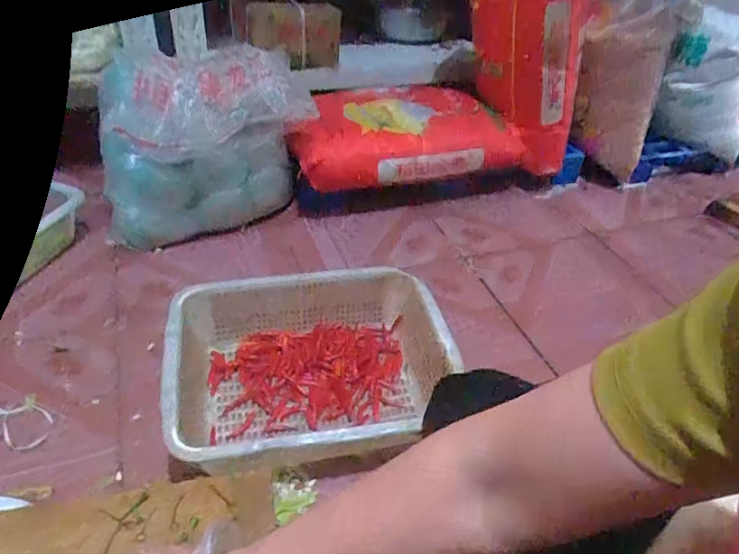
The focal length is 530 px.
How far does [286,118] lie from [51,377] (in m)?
0.732

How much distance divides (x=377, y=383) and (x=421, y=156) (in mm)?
582

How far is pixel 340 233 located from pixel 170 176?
0.450m

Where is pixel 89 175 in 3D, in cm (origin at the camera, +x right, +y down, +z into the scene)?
(-75.7, -27.5, 143.0)

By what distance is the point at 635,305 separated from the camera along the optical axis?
42.29 inches

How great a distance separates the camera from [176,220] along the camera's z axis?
127.4 cm

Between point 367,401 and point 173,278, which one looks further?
point 173,278

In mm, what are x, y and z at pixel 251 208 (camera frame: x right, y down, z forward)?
(-288, -167, 1292)

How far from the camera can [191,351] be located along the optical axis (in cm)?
103.3

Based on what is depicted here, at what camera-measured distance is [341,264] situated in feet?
4.798

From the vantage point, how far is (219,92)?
3.774 ft

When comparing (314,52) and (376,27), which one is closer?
(376,27)

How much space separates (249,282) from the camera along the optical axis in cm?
106.0

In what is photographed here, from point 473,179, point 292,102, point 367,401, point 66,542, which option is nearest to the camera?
point 66,542

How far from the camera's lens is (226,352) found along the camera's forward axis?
1.050m

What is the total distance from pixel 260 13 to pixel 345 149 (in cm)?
58.6

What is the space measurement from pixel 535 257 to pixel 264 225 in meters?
0.663

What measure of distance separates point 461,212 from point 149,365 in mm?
856

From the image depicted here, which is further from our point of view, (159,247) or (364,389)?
(159,247)

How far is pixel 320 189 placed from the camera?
1331 millimetres

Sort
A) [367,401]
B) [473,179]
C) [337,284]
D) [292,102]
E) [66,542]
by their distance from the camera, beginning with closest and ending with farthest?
[66,542] < [367,401] < [337,284] < [292,102] < [473,179]

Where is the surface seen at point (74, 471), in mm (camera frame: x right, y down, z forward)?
(-488, 322, 874)

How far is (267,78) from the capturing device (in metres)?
1.201
